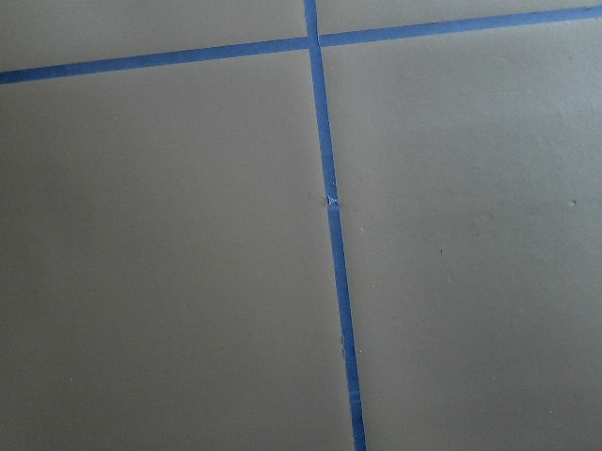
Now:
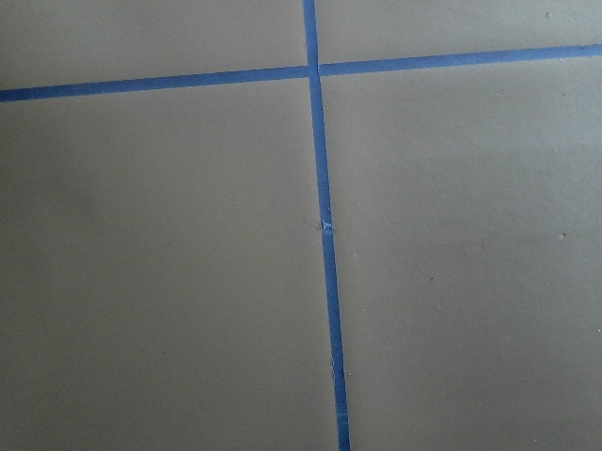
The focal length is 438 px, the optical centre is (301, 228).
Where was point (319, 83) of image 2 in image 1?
[319, 54]
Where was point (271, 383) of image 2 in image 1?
[281, 363]
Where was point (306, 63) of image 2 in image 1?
[305, 34]
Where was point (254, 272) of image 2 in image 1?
[260, 250]
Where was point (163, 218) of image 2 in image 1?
[164, 199]
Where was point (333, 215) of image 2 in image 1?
[338, 190]
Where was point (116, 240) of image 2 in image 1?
[117, 223]
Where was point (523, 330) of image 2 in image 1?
[535, 300]
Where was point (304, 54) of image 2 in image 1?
[303, 25]
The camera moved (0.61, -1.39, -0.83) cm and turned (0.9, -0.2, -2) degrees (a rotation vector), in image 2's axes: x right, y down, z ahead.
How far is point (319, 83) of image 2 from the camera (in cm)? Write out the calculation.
Same point in image 1: (319, 54)
Lens distortion: small
Without the rotation = (319, 54) rotated by (-0.9, 0.2, 2) degrees = (326, 63)
Parallax in y = 63 - 83 = -20 px
Pixels from centre = 63 - 228 = -165 px
Depth = (focal length * move down - pixels from centre * move ahead) / parallax = (438 * (-1.39) - (-165) * (-0.83)) / (-20) = (-608.82 - 136.95) / (-20) = -745.77 / (-20) = 37.3 cm
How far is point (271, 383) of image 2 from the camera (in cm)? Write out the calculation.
Same point in image 1: (281, 363)
Lens distortion: small
Without the rotation = (281, 363) rotated by (-0.9, 0.2, 2) degrees = (278, 370)
Parallax in y = 370 - 383 = -13 px
Pixels from centre = 370 - 228 = 142 px
Depth = (focal length * move down - pixels from centre * move ahead) / parallax = (438 * (-1.39) - 142 * (-0.83)) / (-13) = (-608.82 - (-117.86)) / (-13) = -490.96 / (-13) = 37.8 cm
